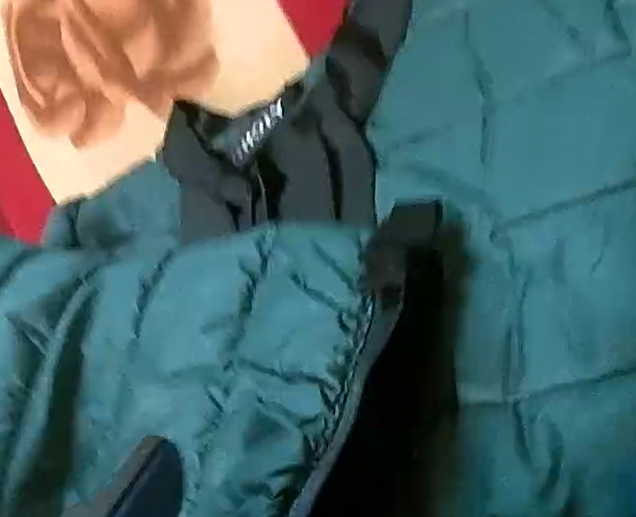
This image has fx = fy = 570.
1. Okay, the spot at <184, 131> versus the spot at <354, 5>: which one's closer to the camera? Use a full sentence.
The nearer to the camera, of the spot at <184, 131> and the spot at <354, 5>, is the spot at <354, 5>.
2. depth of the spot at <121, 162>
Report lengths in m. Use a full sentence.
Seen from the camera, the spot at <121, 162> lies at a depth of 0.390 metres.
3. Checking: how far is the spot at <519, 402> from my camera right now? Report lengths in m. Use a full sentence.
The spot at <519, 402> sits 0.129 metres from the camera.
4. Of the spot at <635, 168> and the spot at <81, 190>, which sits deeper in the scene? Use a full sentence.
Between the spot at <635, 168> and the spot at <81, 190>, the one lying at greater depth is the spot at <81, 190>.
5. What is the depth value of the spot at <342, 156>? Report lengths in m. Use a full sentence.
The camera sees the spot at <342, 156> at a depth of 0.221 metres.
